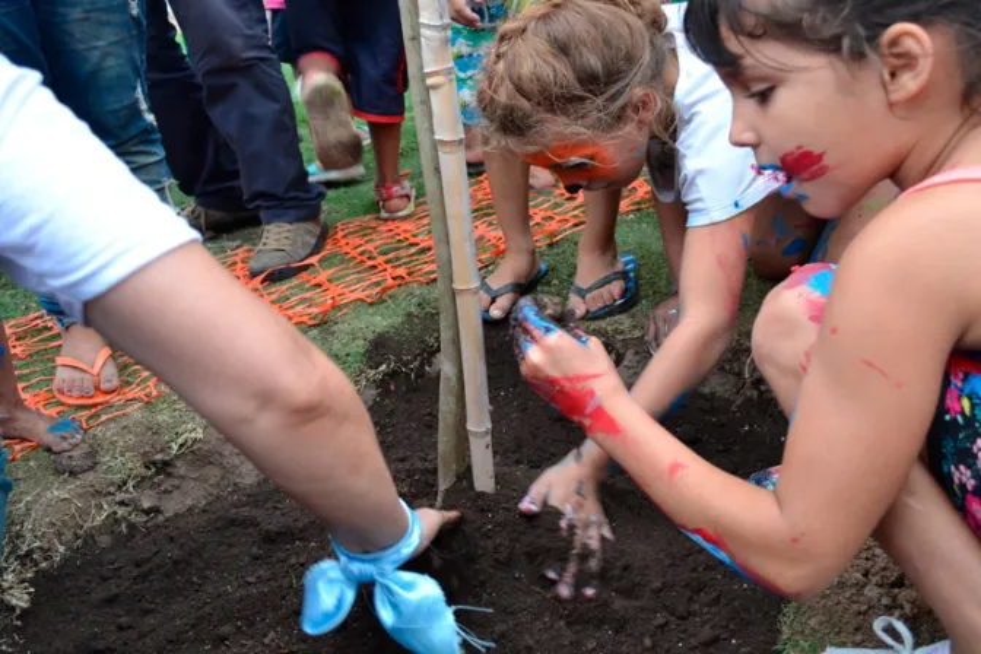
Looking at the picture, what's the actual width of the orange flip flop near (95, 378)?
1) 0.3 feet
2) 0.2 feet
1
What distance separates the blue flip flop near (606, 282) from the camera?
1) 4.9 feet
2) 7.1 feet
2
